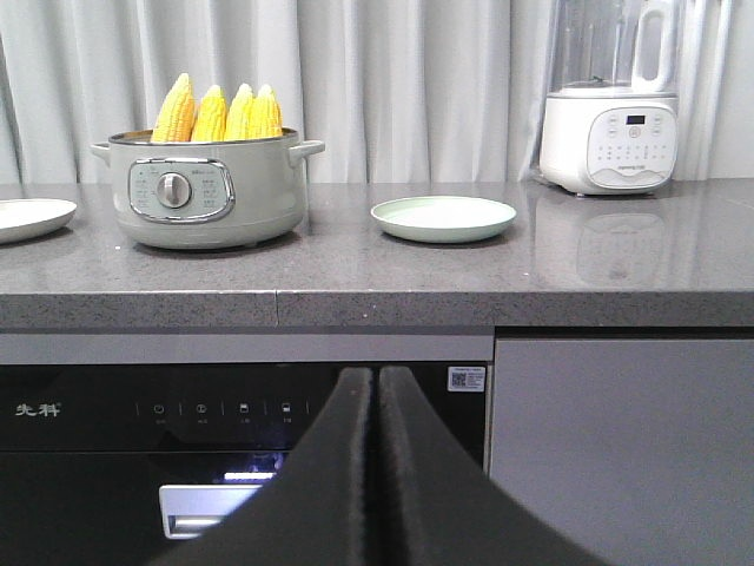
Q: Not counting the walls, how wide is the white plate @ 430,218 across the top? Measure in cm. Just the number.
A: 18.0
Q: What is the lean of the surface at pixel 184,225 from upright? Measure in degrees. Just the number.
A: 13
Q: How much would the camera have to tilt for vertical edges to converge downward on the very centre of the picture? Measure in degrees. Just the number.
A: 70
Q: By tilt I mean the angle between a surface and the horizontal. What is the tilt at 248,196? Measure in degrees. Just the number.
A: 86
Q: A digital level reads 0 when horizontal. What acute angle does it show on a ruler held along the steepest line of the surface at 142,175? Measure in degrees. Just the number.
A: 79
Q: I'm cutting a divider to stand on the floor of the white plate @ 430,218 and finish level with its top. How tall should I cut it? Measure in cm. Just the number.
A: 2.3
